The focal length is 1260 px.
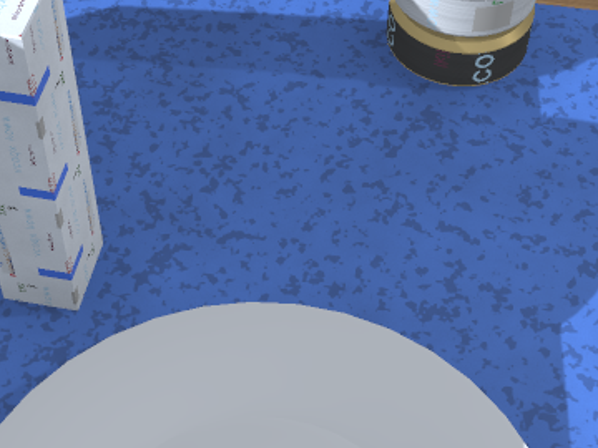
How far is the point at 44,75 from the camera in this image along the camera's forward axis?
1.693 feet

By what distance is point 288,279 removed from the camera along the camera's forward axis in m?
0.642

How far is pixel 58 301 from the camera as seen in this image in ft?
2.045

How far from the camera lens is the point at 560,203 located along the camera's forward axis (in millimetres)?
677

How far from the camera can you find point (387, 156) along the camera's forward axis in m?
0.696

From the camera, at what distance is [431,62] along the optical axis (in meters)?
0.717

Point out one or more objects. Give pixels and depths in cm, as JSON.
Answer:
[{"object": "box", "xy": [20, 126], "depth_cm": 52.4}]

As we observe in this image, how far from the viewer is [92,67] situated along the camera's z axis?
0.735 meters

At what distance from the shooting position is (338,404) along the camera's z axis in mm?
588
